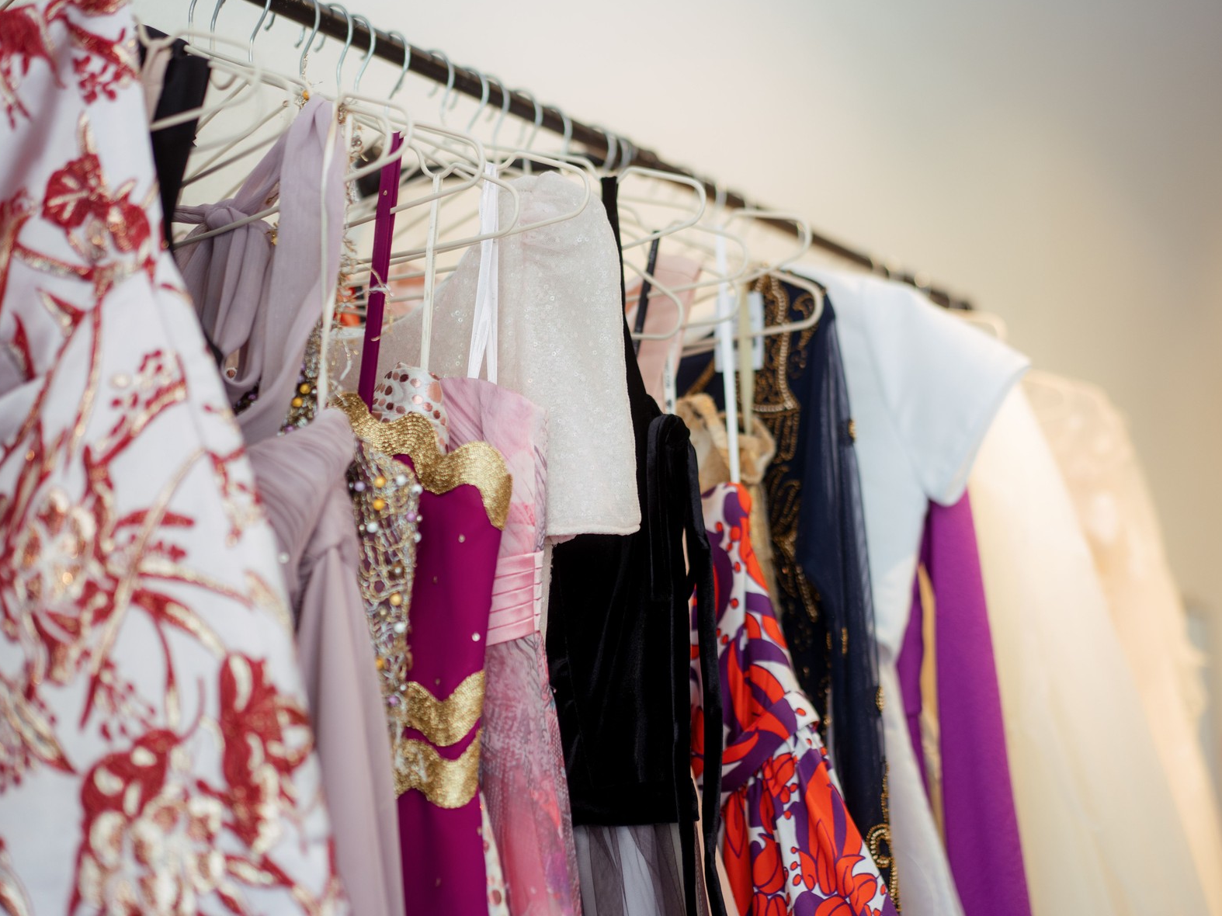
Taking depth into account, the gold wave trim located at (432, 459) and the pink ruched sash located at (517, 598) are 0.14 metres apart.
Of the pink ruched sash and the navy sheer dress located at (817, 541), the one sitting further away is the navy sheer dress.
